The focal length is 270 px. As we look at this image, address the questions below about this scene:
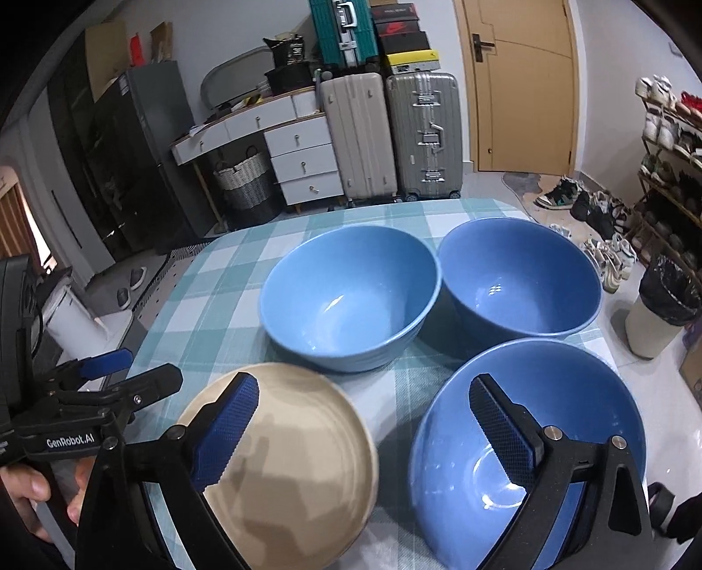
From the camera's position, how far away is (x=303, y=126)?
3.709 ft

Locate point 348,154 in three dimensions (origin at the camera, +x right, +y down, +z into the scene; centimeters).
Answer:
(-7.9, -75.6, 123.2)

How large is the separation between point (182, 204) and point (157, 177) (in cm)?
27.7

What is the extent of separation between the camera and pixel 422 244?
9.87 inches

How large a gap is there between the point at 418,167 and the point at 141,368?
1385 millimetres

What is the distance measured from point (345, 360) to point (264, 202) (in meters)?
1.588

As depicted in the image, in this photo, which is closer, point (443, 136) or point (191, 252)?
point (443, 136)

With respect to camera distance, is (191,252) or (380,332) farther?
(191,252)

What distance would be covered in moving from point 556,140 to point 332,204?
1770 mm

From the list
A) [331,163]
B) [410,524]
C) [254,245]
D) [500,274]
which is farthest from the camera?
[331,163]

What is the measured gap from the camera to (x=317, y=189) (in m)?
1.399

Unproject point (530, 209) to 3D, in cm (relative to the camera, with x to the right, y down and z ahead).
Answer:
(93.5, -52.1, 123.1)

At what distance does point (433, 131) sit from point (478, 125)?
65.9cm

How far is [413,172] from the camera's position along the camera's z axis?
4.165 feet

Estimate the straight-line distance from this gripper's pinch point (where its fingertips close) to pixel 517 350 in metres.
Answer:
0.112

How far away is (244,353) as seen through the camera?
309 mm

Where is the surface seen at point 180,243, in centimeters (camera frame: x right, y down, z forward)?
(-135.3, -43.8, 161.5)

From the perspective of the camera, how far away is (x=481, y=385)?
0.097 meters

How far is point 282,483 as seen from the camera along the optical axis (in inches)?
7.54

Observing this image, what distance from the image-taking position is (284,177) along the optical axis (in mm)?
1339

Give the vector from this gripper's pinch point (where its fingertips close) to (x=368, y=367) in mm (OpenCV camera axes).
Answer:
(3, 18, 93)

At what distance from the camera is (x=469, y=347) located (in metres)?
0.264

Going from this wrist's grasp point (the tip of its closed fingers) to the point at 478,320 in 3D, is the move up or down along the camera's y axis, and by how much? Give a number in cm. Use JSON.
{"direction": "up", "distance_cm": 2.2}

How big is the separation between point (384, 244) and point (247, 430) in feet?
0.806

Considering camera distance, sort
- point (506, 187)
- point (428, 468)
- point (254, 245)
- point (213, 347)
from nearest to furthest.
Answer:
point (428, 468) → point (213, 347) → point (254, 245) → point (506, 187)

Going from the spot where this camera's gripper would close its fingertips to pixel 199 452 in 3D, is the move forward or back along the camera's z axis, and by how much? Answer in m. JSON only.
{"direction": "back", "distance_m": 0.071}

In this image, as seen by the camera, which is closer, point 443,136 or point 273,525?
point 273,525
